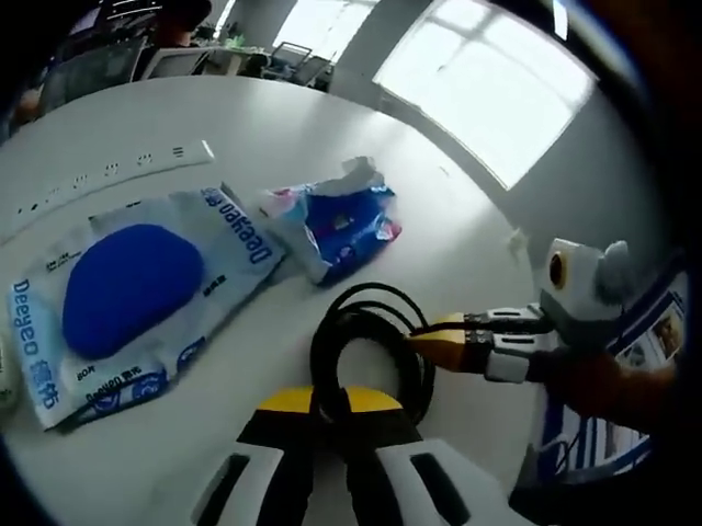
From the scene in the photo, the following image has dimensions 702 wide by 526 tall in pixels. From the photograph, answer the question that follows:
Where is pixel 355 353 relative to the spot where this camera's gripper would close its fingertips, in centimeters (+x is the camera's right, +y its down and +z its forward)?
(1.4, 0.3, 3.3)

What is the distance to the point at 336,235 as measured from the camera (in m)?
0.189

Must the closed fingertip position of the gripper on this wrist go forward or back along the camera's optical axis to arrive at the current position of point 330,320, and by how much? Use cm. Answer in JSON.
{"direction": "forward", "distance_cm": 2.9}

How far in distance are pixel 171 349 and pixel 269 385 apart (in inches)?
2.43

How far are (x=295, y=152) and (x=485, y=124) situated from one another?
1.825 meters

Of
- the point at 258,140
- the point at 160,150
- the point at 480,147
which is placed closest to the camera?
the point at 160,150

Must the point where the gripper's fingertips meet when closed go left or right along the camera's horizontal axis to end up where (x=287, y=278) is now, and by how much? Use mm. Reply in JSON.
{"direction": "left", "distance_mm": 36}

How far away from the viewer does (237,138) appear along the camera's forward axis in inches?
9.51

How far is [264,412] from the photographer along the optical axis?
3.13 inches

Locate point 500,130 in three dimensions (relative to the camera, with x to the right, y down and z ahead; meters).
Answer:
(1.206, -1.098, 1.167)

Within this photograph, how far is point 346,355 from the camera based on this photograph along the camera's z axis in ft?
0.503

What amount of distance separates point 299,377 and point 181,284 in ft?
0.312

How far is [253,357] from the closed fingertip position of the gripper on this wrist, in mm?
50

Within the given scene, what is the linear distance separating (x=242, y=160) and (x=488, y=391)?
0.371m

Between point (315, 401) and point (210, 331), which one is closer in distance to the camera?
point (315, 401)

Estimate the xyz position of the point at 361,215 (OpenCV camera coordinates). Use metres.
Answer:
(0.020, -0.057, 0.207)

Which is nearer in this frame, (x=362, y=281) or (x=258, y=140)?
(x=362, y=281)

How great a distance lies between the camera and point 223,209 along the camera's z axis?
0.536ft

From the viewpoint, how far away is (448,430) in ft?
0.489

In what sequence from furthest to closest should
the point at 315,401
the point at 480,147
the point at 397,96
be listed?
the point at 397,96, the point at 480,147, the point at 315,401

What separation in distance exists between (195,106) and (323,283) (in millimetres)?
385

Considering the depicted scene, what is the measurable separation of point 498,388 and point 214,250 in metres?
0.314

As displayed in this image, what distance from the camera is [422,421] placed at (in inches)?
5.75

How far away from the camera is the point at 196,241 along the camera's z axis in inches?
5.65

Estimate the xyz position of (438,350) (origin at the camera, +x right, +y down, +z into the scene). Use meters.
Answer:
(0.070, 0.052, 0.151)

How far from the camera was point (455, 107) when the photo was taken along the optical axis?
1.342 meters

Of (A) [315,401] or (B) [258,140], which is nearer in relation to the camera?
(A) [315,401]
